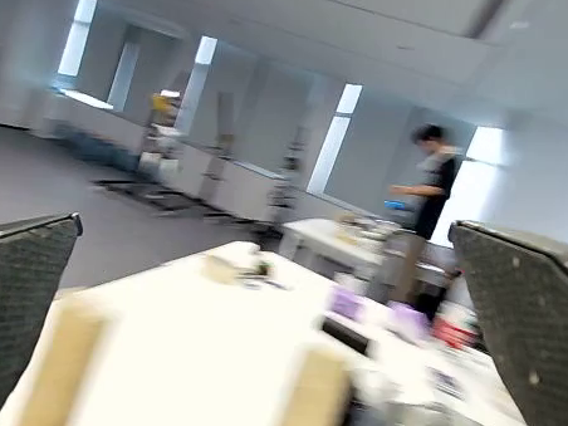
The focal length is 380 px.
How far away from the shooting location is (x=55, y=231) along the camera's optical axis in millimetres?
86

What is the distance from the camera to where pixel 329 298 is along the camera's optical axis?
1301 mm

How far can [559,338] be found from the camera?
6.0cm

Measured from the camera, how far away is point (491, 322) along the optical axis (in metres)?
0.081

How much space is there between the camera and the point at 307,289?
1392 mm

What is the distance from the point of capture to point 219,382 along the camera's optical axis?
25.56 inches

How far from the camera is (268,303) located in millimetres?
1083

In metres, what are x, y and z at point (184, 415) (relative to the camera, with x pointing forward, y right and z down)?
(0.542, -0.142, 0.288)

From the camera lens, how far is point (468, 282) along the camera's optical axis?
0.298ft

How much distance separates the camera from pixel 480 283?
0.279ft
